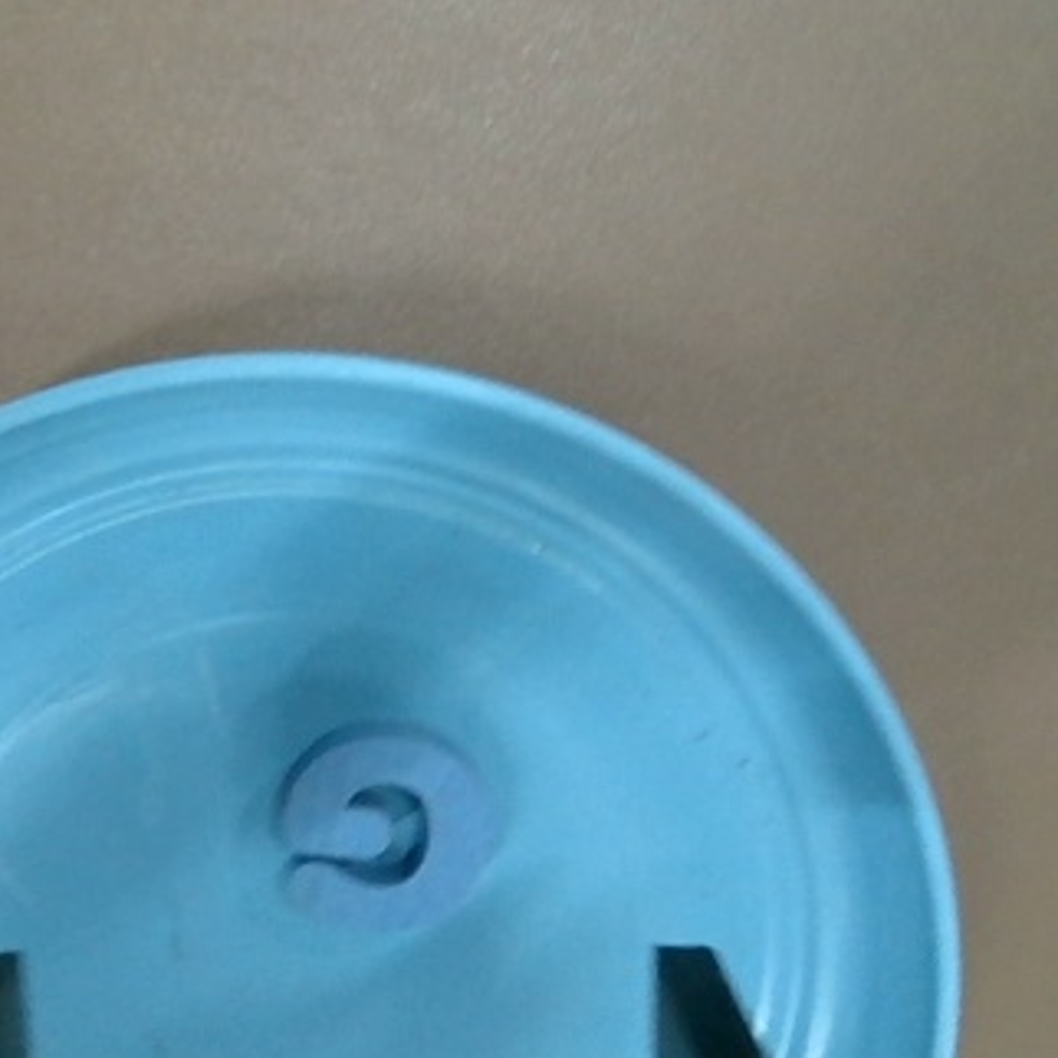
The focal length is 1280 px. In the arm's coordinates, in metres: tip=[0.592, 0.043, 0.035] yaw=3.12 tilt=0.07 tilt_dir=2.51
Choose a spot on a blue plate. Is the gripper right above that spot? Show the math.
Blue plate: at (8, 704)
Where the gripper would land: (337, 885)
Gap right in the picture ≈ -0.049 m
Gap up in the picture ≈ 0.029 m
Picture right, in the arm's axes = (cos(yaw), sin(yaw)) = (cos(3.12), sin(3.12)) = (-1.000, 0.022)
Picture up, in the arm's axes = (-sin(yaw), cos(yaw)) = (-0.022, -1.000)
Move = gap right · picture right + gap up · picture up = -0.049 · (-1.000, 0.022) + 0.029 · (-0.022, -1.000) = (0.048, -0.030) m
Target = tip + move = (0.592, 0.043) + (0.048, -0.030) = (0.640, 0.013) m
Distance to move = √(0.048² + (-0.030)²) = 0.057 m
Lined up (within 0.02 m)? 0.057 ≥ 0.02, so no
